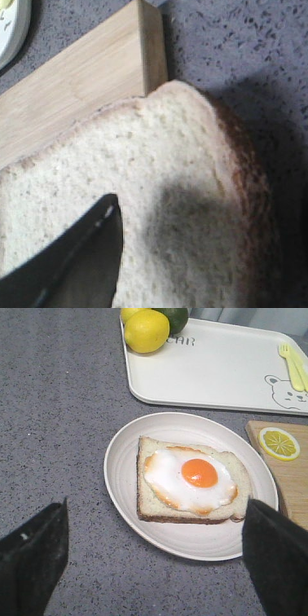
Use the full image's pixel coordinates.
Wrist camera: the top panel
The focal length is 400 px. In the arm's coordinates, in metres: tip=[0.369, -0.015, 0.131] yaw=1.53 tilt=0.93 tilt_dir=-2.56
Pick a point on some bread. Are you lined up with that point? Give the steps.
Bread: pixel (178, 168)
Spot straight below the gripper: (218, 219)
Error right in the picture ~ -0.015 m
Error up in the picture ~ 0.016 m
Picture right, in the arm's axes = (cos(yaw), sin(yaw)) = (cos(1.53), sin(1.53)) = (0.041, 0.999)
Picture up, in the arm's axes = (-sin(yaw), cos(yaw)) = (-0.999, 0.041)
Move = error right * picture right + error up * picture up = -0.015 * (0.041, 0.999) + 0.016 * (-0.999, 0.041) = (-0.017, -0.014) m
Target = tip + move = (0.369, -0.015) + (-0.017, -0.014) = (0.352, -0.029) m
Length of the move = sqrt((-0.017)**2 + (-0.014)**2) = 0.022 m
Lined up (within 0.02 m)? 0.022 >= 0.02, so no
